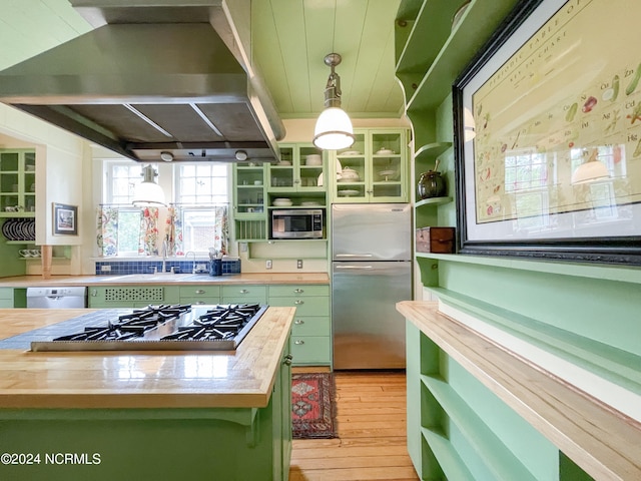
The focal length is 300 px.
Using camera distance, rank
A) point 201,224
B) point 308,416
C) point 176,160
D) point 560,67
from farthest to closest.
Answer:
point 201,224, point 308,416, point 176,160, point 560,67

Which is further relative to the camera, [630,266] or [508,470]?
[508,470]

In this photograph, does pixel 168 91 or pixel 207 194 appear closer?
pixel 168 91

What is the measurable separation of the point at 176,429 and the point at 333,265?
7.24 feet

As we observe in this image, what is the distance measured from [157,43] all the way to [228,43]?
0.83 ft

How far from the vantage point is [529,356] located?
0.87m

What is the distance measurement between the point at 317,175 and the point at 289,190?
0.41 meters

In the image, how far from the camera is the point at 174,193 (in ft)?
12.0

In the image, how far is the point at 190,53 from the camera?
0.99 metres

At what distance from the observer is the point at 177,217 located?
11.8 feet

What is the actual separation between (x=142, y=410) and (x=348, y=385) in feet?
7.25

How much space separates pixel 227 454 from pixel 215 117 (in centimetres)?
121

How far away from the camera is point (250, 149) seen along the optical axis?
159cm

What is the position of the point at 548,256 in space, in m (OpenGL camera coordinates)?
(0.60, -0.04, -0.79)

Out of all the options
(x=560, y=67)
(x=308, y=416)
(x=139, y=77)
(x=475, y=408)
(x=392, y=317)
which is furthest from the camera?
(x=392, y=317)

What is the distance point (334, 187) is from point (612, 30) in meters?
2.56

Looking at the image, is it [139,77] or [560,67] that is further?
[139,77]

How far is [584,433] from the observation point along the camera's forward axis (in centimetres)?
53

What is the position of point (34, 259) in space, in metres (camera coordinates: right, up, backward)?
(-3.50, -0.23, -3.62)

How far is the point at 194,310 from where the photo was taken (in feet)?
5.63

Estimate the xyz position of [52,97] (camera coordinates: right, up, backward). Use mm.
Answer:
(-854, 455, -944)

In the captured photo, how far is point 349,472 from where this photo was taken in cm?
169

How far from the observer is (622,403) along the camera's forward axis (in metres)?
0.59
